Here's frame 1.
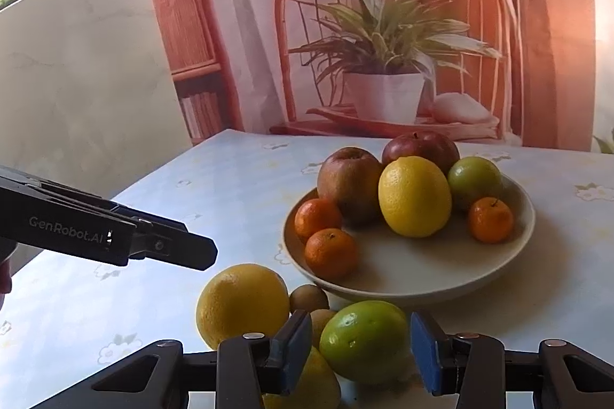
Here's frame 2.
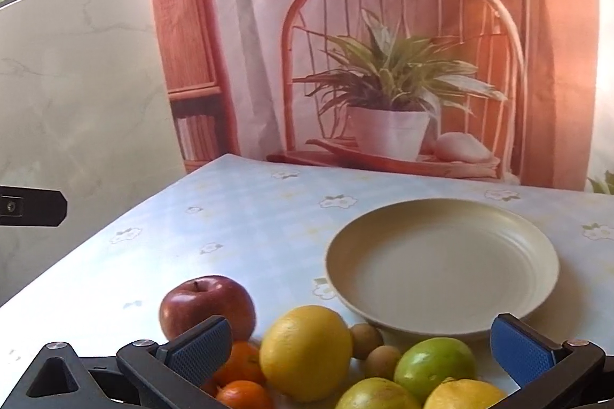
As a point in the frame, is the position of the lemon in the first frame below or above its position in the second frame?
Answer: above
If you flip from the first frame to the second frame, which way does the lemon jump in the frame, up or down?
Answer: down
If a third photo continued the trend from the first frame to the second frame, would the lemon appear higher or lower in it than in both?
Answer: lower
